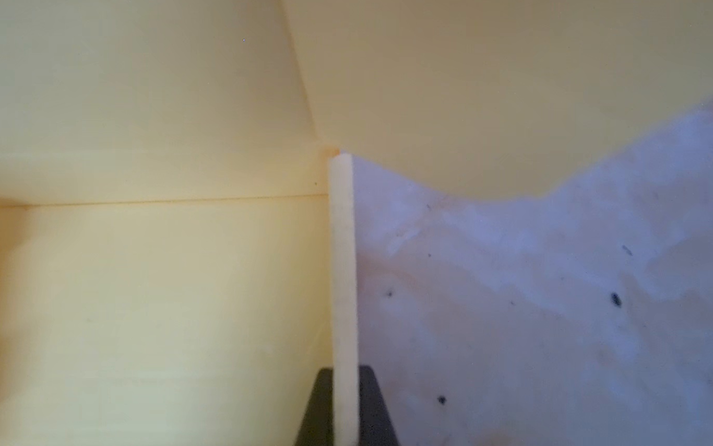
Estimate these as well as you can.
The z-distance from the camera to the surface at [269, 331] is 11.3 centimeters.
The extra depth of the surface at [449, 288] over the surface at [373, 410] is 3.9 centimeters.
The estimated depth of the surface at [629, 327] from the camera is 10.8 centimeters.
